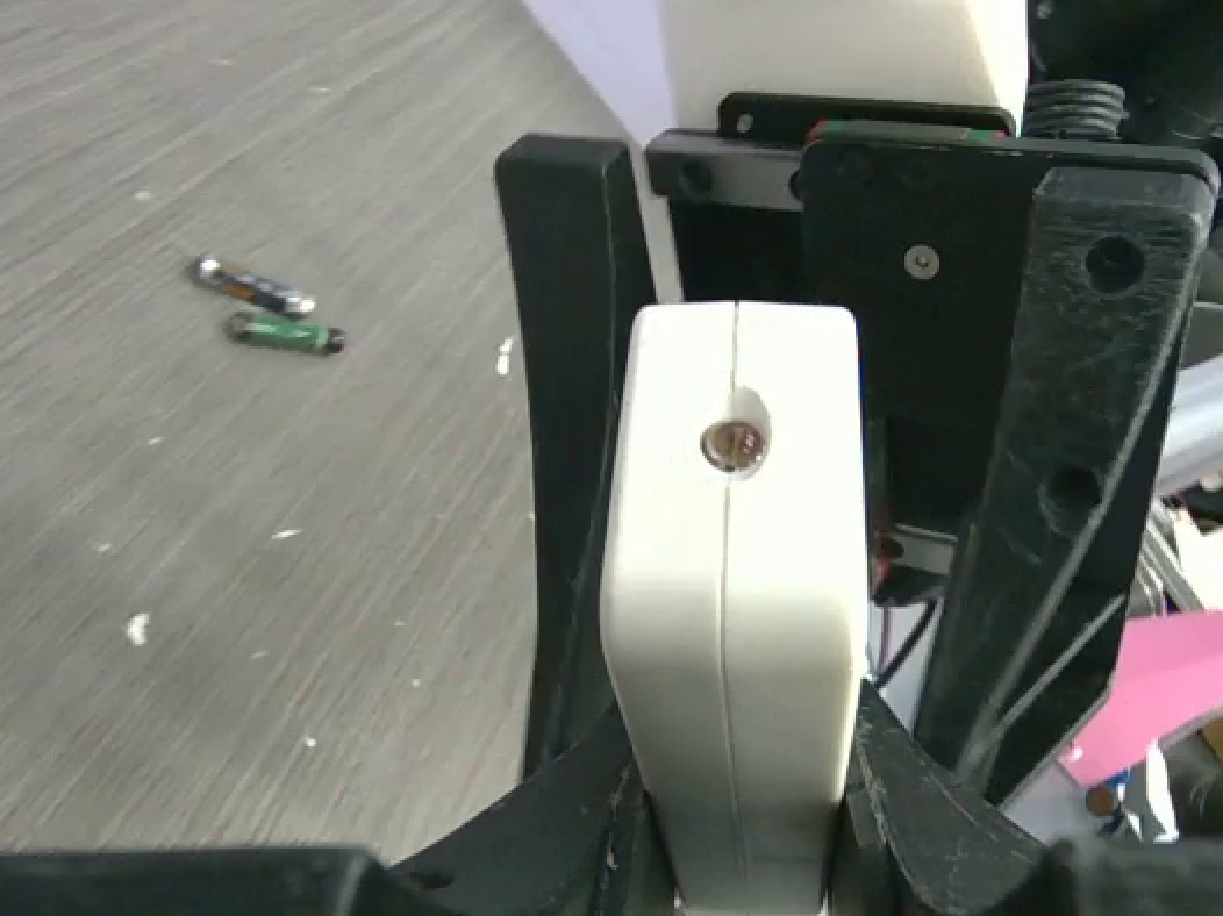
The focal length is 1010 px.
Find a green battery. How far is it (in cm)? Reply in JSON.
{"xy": [266, 331], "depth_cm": 38.0}
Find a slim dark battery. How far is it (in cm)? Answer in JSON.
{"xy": [217, 277], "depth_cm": 37.5}
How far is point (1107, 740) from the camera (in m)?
0.796
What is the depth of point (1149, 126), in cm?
20.3
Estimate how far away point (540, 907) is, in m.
0.061
